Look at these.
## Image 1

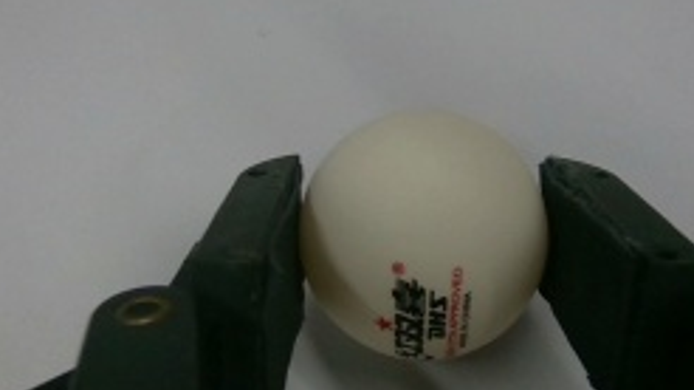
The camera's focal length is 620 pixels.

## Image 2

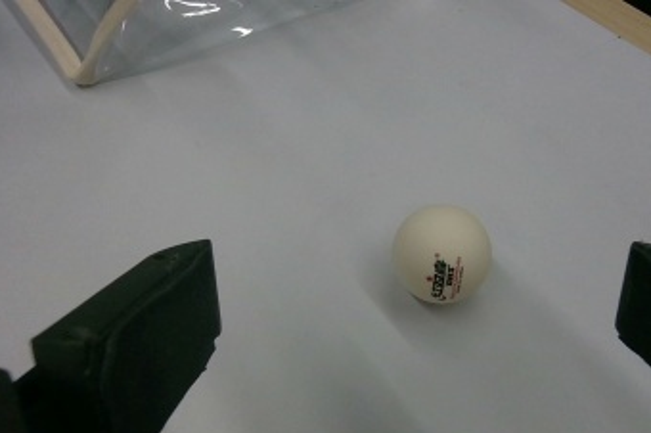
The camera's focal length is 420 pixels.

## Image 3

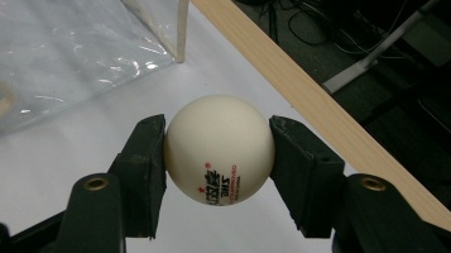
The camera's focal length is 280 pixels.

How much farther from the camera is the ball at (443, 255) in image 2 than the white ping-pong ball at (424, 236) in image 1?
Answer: 7.2 centimetres
